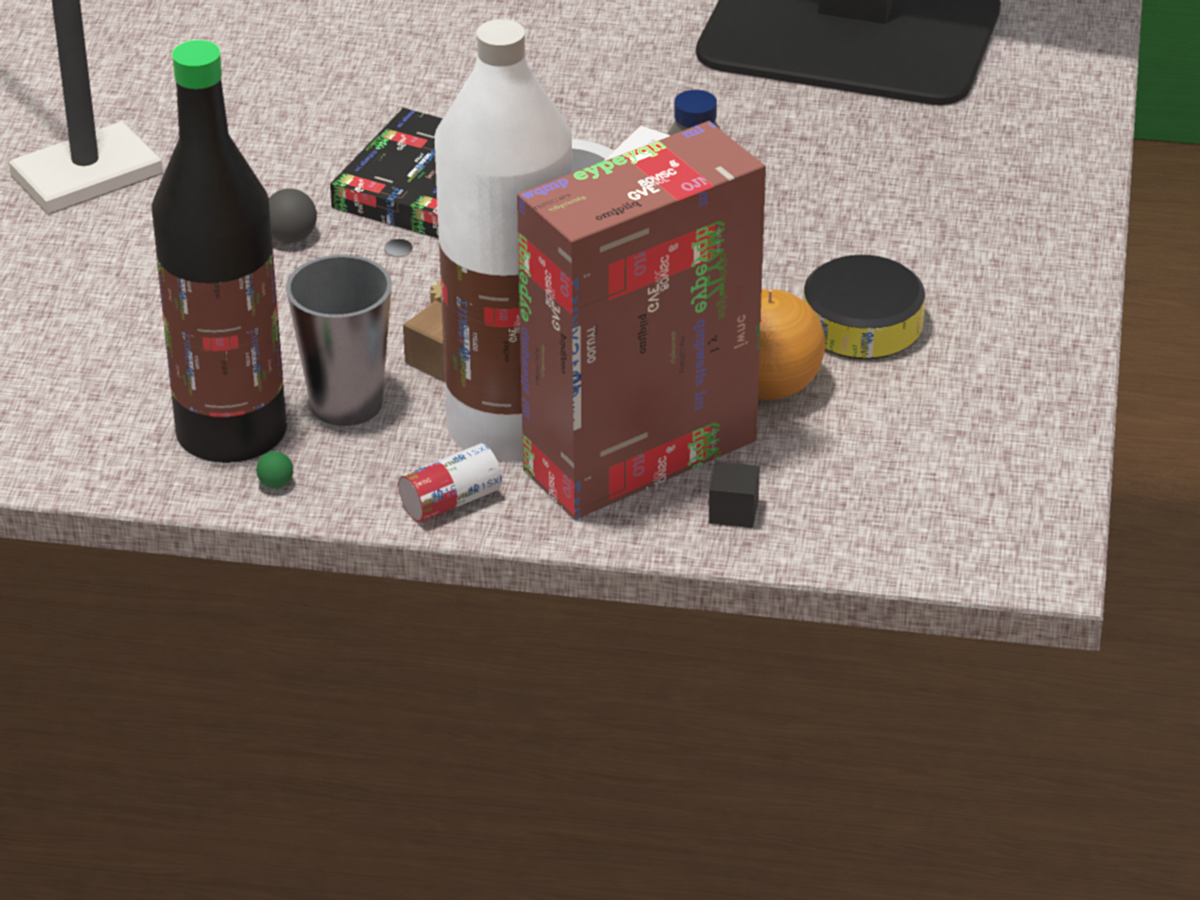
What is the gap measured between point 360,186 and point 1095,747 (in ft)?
3.356

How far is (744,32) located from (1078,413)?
519 millimetres

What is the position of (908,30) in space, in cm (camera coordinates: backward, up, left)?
(-264.9, 33.3, -24.5)

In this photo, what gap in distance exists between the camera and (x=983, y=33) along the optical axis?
264.5 cm

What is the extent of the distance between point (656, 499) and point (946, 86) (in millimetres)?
537

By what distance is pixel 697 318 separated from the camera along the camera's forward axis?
216.2 cm

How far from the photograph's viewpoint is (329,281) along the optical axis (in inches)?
89.27

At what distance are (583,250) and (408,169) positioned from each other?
438mm

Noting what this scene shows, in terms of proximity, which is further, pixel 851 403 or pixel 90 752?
pixel 90 752

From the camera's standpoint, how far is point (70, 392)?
90.87 inches

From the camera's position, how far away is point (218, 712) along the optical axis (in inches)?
123.84

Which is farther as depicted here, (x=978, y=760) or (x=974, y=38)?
(x=978, y=760)

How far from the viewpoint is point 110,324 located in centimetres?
236.8

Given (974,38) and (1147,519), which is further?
(1147,519)

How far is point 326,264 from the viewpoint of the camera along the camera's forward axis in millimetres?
2260

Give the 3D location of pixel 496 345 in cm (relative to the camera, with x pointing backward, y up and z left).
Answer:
(-218.7, 6.8, 6.8)

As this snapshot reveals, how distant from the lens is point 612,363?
213.8 cm
